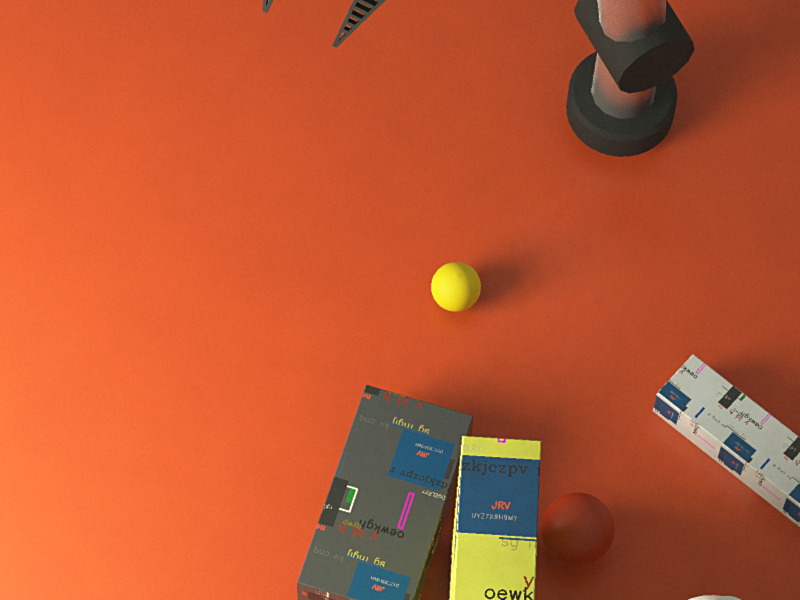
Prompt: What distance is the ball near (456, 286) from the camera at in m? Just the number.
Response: 2.3

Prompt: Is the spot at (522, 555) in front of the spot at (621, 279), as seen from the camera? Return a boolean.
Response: True

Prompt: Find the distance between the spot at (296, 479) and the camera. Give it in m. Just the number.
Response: 2.3

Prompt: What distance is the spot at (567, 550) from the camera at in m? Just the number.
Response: 2.2

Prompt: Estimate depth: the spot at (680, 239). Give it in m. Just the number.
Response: 2.4

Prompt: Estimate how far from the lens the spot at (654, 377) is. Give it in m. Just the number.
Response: 2.3

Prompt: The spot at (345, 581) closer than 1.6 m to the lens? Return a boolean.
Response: False

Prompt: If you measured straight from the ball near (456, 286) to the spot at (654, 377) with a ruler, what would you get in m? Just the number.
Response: 0.2

